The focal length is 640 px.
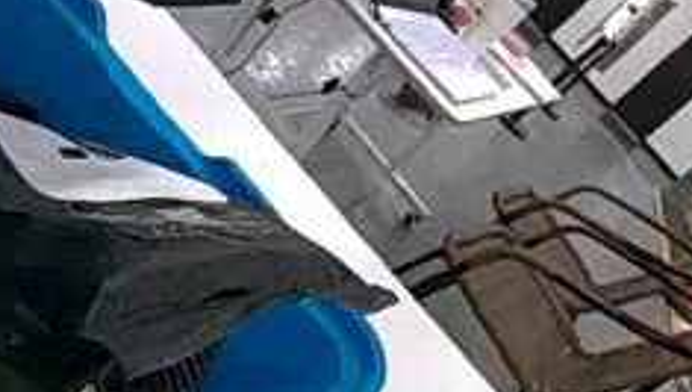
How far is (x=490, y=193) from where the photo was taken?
324.3cm

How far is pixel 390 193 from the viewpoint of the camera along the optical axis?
244.7cm

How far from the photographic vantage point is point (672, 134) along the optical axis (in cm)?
824.5

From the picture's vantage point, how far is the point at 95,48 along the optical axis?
299 millimetres

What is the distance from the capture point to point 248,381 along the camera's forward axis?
28.6 centimetres

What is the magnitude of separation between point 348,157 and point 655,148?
7.41 metres

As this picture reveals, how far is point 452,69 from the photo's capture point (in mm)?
1231

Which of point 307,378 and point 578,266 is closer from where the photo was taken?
point 307,378

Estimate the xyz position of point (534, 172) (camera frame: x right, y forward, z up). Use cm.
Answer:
(128.0, 420.6, 15.5)

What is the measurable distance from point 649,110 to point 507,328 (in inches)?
314.95

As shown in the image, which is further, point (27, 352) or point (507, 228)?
point (507, 228)

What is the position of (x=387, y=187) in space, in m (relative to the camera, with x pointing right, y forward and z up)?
(0.164, 2.446, 0.035)

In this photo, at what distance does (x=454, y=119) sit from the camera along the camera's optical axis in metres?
1.06

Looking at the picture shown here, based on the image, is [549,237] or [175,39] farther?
[549,237]

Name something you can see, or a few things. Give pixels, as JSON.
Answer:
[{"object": "crumpled black packet", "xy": [195, 287]}]

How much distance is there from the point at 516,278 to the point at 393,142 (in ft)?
4.32

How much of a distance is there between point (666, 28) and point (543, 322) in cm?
769.4

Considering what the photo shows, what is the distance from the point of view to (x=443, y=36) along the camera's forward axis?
4.521 ft
